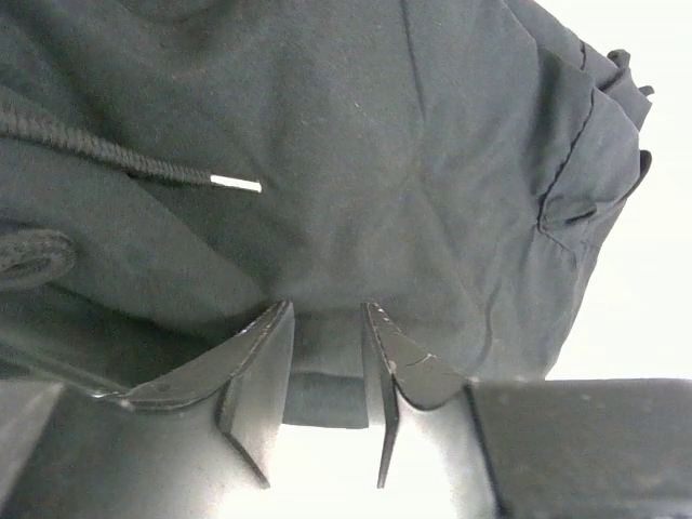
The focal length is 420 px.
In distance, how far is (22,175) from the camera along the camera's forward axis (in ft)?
0.281

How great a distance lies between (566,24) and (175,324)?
1.127 feet

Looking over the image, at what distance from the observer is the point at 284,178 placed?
0.432ft

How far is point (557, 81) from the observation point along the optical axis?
23.3 cm

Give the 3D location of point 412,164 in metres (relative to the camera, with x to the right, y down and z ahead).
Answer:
(0.029, -0.039, 0.177)

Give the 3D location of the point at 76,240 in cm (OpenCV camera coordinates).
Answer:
(-6.0, -0.4, 9.5)

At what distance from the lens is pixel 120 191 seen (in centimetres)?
10.2

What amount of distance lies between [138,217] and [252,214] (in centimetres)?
3.4

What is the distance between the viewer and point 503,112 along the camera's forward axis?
21.8 cm

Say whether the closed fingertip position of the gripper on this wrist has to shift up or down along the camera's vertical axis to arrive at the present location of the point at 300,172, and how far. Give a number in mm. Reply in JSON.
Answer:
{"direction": "up", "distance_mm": 43}

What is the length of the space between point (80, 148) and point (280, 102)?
0.179 feet

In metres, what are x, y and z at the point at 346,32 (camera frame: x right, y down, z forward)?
(0.001, -0.070, 0.131)

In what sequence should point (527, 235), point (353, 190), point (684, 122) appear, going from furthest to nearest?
1. point (684, 122)
2. point (527, 235)
3. point (353, 190)

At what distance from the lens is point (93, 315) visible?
0.352 feet

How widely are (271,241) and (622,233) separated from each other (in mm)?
477

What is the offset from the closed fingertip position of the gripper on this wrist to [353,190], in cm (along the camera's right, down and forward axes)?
(1.0, -4.1, 0.2)

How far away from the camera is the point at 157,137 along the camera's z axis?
10.7cm

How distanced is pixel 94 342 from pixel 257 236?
0.174 ft

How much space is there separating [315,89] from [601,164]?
223 millimetres

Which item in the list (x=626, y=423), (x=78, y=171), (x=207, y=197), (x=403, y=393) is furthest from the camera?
(x=207, y=197)

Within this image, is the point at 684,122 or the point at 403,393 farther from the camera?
the point at 684,122

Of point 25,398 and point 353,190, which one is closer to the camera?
point 25,398

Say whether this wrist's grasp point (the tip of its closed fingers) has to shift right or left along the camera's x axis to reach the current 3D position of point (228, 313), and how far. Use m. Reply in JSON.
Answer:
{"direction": "left", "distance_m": 0.028}

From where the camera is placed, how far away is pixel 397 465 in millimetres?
72

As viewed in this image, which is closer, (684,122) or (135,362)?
(135,362)

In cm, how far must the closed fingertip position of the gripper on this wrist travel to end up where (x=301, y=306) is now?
0.9

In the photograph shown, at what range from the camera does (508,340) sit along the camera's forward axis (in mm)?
287
